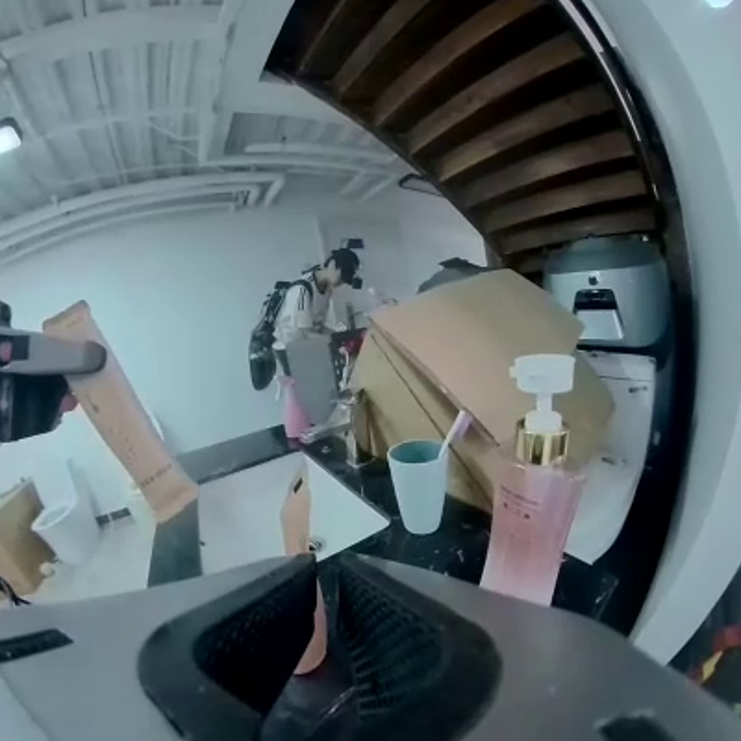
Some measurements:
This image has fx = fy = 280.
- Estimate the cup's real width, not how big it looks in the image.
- 65 mm.
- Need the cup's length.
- 136 mm.
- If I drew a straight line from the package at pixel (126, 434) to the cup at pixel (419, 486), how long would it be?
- 336 mm.
